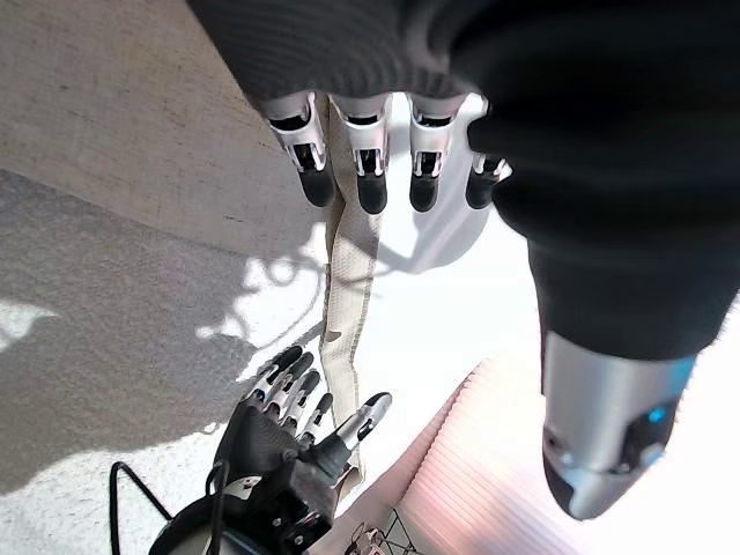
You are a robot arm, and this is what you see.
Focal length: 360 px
**Question:** the depth at the point at column 319, row 185 (centimetres)?
**Answer:** roughly 15.5 centimetres

**Question:** What's the depth of the point at column 69, row 518 in this frame (centimetres)?
**Answer:** roughly 31.0 centimetres

**Question:** Work out how much farther the point at column 32, row 229 lies from the camera than the point at column 390, row 41 does. (in centimetres)
**Answer:** roughly 15.2 centimetres

**Question:** Work out how far the point at column 94, row 29 is from the camera's viewpoint. (in centimetres)
**Answer:** roughly 18.7 centimetres

**Question:** What's the depth of the point at column 207, row 324 in this frame (centimetres)?
**Answer:** roughly 28.5 centimetres

**Question:** Can you tell how far the point at column 302, row 437 is from the camera (centimetres)?
**Answer:** roughly 30.7 centimetres

